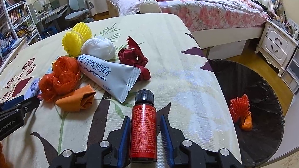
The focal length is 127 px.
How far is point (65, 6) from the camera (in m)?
1.677
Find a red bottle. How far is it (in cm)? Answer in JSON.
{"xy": [143, 131], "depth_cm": 10.1}
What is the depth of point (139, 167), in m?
0.099
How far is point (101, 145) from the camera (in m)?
0.074
